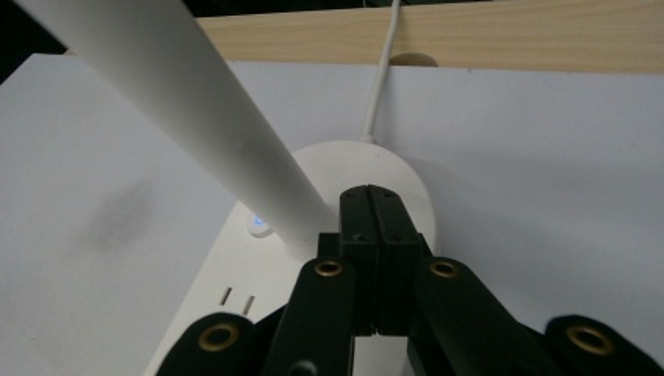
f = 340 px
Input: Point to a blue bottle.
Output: blue bottle not visible
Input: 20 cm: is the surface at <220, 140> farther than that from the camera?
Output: no
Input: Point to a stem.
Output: <173, 86>
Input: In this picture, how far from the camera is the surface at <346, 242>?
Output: 7.5 cm
